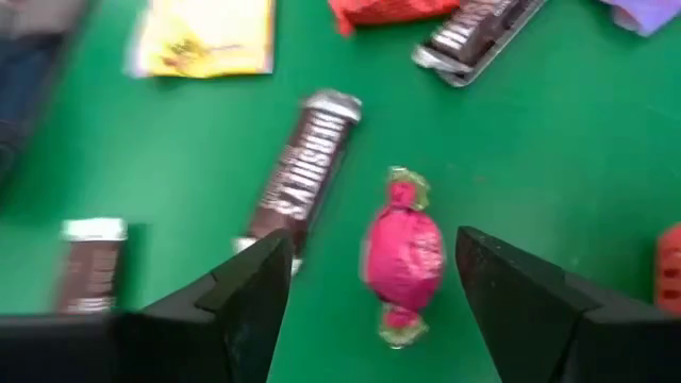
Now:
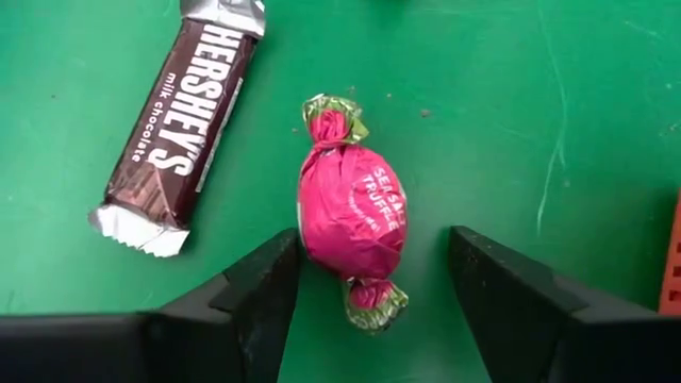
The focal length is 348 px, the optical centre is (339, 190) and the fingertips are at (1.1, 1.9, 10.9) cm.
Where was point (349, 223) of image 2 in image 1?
[399, 265]
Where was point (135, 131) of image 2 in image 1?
[266, 187]
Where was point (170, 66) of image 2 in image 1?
[294, 142]
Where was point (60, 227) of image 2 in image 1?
[211, 249]
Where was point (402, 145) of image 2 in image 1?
[459, 203]
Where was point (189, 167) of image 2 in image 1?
[304, 214]
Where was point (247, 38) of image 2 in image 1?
[347, 124]
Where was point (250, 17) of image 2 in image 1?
[349, 108]
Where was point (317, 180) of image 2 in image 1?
[385, 229]
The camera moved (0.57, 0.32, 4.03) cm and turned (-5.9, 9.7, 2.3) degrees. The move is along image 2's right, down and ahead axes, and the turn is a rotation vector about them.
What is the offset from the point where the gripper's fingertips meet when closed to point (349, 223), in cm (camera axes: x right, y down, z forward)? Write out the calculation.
Match in image 1: (399, 265)
Lens distortion: small
Without the rotation = (399, 265) rotated by (5.9, -9.7, -2.3) degrees = (341, 226)
Parallax in x = 341 - 349 = -8 px, too small to triangulate
Depth by eye: about 8.4 cm
Right of the camera = (x - centre x) * depth / focal length = (349 - 339) * 8.4 / 348 = 0.2 cm
Down from the camera = (y - centre y) * depth / focal length = (223 - 190) * 8.4 / 348 = 0.8 cm
From the fingertips = (right, down, depth) - fingertips = (0.2, 0.8, 8.4) - (1.1, 1.9, 10.9) = (-0.9, -1.1, -2.5) cm
Between the fingers? no
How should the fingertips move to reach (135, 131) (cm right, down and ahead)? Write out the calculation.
Match in image 1: (266, 187)
Lens distortion: small
Without the rotation = (266, 187) rotated by (5.9, -9.7, -2.3) degrees = (200, 154)
Parallax in x = 200 - 135 = 65 px
Pixels from centre = 200 - 339 = -139 px
Depth = (focal length * move right - pixels from centre * move ahead) / parallax = (348 * 0.57 - (-139) * 4.03) / 65 = (198.36 - (-560.17)) / 65 = 758.53 / 65 = 11.7 cm
Right of the camera = (x - centre x) * depth / focal length = (135 - 339) * 11.7 / 348 = -6.9 cm
Down from the camera = (y - centre y) * depth / focal length = (131 - 190) * 11.7 / 348 = -2.0 cm
From the fingertips = (right, down, depth) - fingertips = (-6.9, -2.0, 11.7) - (1.1, 1.9, 10.9) = (-8.0, -3.9, 0.8) cm
Between the fingers? no
